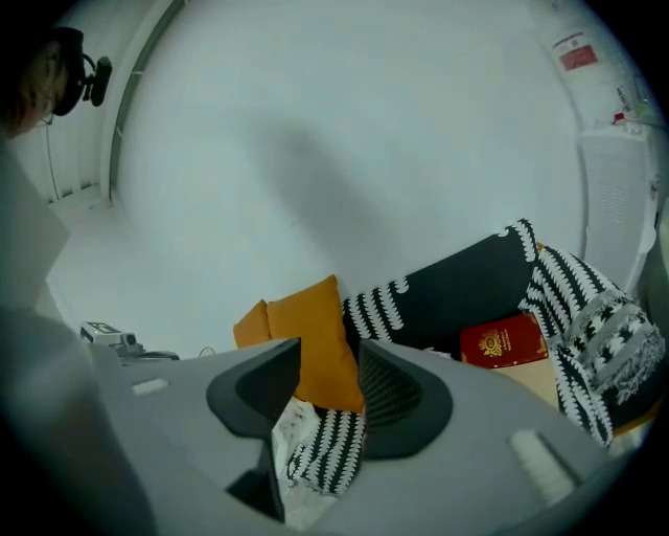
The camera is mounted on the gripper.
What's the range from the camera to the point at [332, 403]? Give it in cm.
49.4 cm
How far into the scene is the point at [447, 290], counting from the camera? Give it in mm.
483 mm
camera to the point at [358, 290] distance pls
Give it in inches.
25.5 in
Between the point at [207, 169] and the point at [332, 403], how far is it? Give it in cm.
112.0 cm
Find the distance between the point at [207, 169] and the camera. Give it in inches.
21.0 in
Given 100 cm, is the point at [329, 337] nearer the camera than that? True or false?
true
